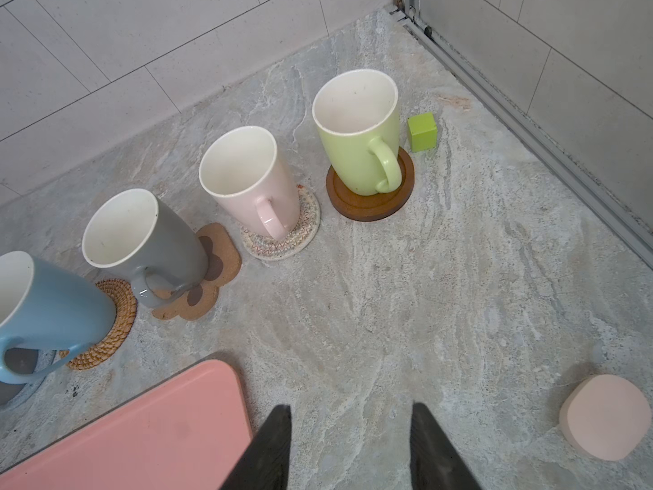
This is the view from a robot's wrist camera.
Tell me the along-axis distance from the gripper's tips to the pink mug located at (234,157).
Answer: 0.263 m
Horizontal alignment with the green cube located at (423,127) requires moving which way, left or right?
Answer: right
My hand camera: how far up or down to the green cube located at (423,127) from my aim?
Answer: 0.043 m up
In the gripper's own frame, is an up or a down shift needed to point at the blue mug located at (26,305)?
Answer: down
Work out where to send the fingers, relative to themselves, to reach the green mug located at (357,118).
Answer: 0.010 m right, then 0.055 m up, then 0.293 m forward
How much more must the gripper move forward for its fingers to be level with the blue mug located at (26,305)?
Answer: 0.162 m
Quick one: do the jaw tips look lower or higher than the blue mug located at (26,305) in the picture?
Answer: lower
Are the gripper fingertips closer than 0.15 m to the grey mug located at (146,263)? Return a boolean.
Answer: false
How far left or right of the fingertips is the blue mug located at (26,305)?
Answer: 0.296 m left
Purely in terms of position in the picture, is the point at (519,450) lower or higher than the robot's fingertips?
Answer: lower
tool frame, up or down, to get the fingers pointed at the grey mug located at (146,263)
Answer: down
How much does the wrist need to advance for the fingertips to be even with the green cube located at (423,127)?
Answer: 0.318 m
